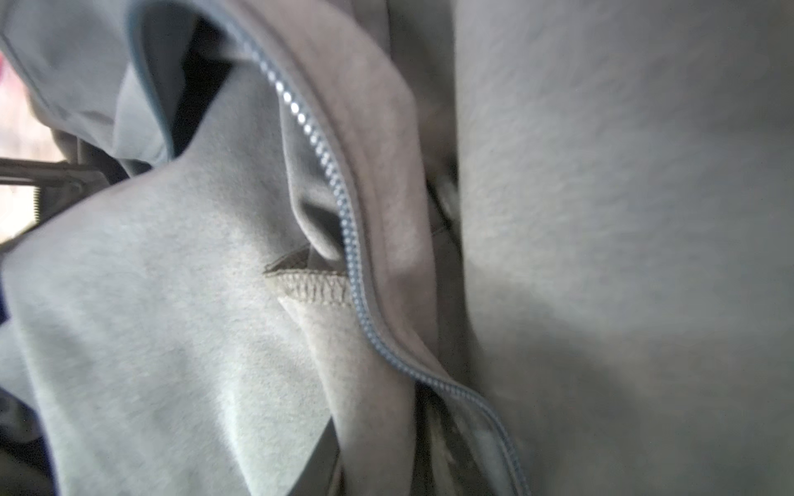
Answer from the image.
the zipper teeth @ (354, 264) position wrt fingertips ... Left by 0.8cm, up by 5.2cm, back by 0.0cm
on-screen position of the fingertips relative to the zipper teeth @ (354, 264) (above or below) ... Below
